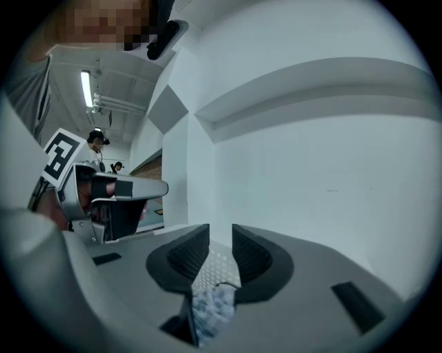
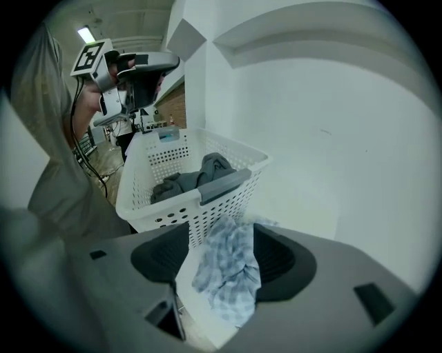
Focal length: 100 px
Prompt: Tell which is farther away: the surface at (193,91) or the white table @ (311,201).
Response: surface at (193,91)

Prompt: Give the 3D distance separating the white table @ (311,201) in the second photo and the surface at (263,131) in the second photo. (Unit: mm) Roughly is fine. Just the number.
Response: 426

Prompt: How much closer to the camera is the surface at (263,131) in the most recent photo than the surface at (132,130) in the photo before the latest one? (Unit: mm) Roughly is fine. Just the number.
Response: 2535

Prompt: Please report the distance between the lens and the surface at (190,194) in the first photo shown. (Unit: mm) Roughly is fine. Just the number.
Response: 501

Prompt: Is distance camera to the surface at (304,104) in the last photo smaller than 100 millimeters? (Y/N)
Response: N.

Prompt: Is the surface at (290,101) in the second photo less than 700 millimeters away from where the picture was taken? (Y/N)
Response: Y.

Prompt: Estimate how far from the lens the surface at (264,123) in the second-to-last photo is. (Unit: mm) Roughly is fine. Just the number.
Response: 432

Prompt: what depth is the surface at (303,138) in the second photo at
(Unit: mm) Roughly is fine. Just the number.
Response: 362

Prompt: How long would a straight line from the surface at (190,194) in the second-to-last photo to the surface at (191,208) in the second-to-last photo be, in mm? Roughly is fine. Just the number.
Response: 71

